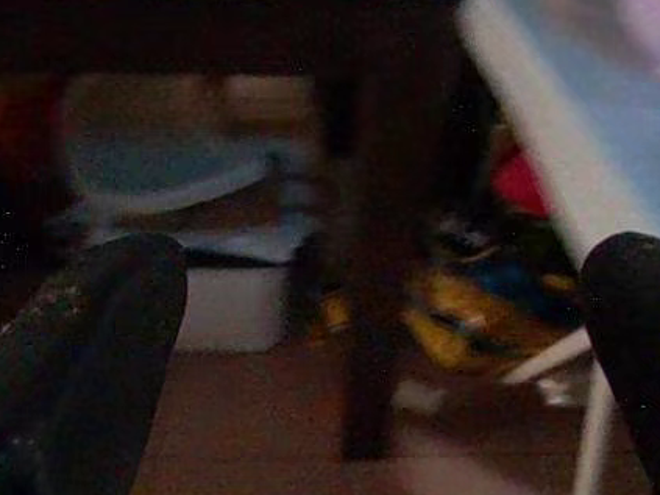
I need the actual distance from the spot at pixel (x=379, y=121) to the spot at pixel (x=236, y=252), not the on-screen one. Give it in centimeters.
40.0 centimeters
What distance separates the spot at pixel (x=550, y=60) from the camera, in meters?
0.339 meters
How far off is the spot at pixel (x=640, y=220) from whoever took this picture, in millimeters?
240 millimeters
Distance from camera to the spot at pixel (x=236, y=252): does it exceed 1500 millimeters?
no
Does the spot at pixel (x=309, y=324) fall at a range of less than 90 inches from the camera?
yes
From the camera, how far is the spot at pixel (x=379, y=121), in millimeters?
530 millimeters
